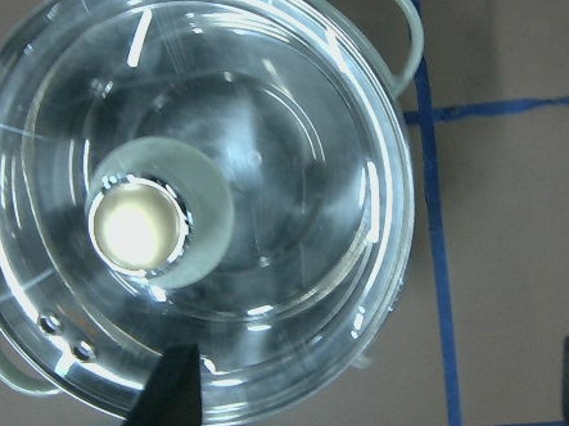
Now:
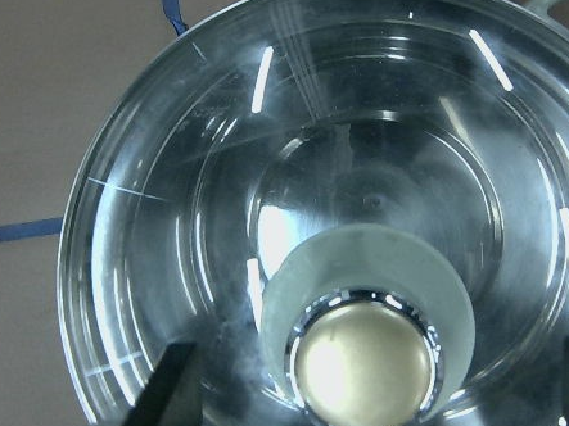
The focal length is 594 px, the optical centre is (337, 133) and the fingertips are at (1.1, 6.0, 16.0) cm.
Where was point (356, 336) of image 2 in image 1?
[135, 205]
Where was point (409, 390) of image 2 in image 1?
[167, 245]
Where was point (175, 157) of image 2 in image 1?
[62, 99]
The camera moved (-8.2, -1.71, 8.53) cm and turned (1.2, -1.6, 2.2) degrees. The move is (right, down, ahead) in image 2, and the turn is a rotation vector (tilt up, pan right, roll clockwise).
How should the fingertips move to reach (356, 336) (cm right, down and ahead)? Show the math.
In image 1: (135, 205)
Lens distortion: small
With the camera's turn undone = (135, 205) rotated by (-1.2, 1.6, -2.2) degrees = (156, 224)
Disparity in x = 156 - 356 = -200 px
Pixels from centre = 156 - 337 = -181 px
Depth = (focal length * move right - pixels from centre * move ahead) / disparity = (594 * (-8.2) - (-181) * 8.53) / (-200) = (-4870.8 - (-1543.93)) / (-200) = -3326.87 / (-200) = 16.6 cm
Right of the camera = (x - centre x) * depth / focal length = (356 - 337) * 16.6 / 594 = 0.5 cm
Down from the camera = (y - centre y) * depth / focal length = (336 - 133) * 16.6 / 594 = 5.7 cm
From the fingertips = (right, down, depth) - fingertips = (0.5, 5.7, 16.6) - (1.1, 6.0, 16.0) = (-0.6, -0.3, 0.6) cm
Is that point where the fingertips would close? maybe
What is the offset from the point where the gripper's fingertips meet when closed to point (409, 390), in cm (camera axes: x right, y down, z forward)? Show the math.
In image 1: (167, 245)
Lens distortion: small
With the camera's turn undone = (167, 245) rotated by (-1.2, 1.6, -2.2) degrees = (189, 263)
Disparity in x = 189 - 409 = -220 px
Pixels from centre = 189 - 337 = -148 px
Depth = (focal length * move right - pixels from centre * move ahead) / disparity = (594 * (-8.2) - (-148) * 8.53) / (-220) = (-4870.8 - (-1262.44)) / (-220) = -3608.36 / (-220) = 16.4 cm
Right of the camera = (x - centre x) * depth / focal length = (409 - 337) * 16.4 / 594 = 2.0 cm
Down from the camera = (y - centre y) * depth / focal length = (390 - 133) * 16.4 / 594 = 7.1 cm
From the fingertips = (right, down, depth) - fingertips = (2.0, 7.1, 16.4) - (1.1, 6.0, 16.0) = (0.9, 1.1, 0.4) cm
Is that point where the fingertips would close? maybe
